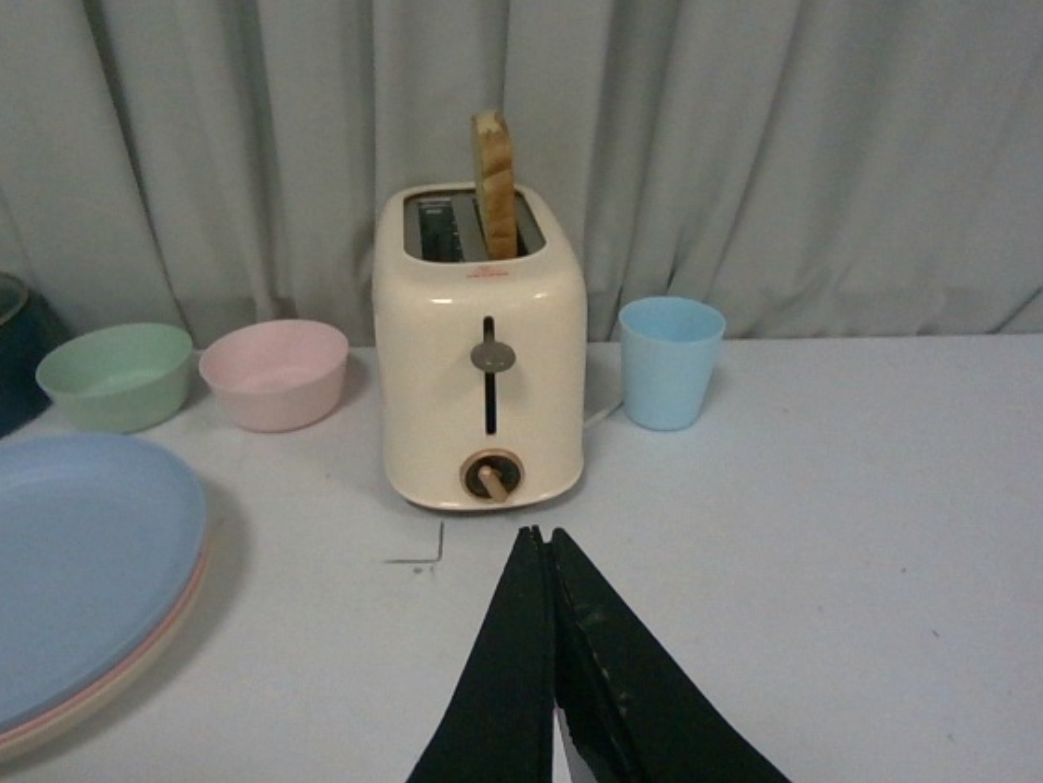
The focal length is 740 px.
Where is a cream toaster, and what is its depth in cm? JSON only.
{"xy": [478, 335], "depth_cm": 41.1}
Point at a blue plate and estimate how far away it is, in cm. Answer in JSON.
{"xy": [28, 562], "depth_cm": 45.3}
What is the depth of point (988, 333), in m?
0.681
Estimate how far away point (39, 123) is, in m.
0.549
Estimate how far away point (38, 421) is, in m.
0.603
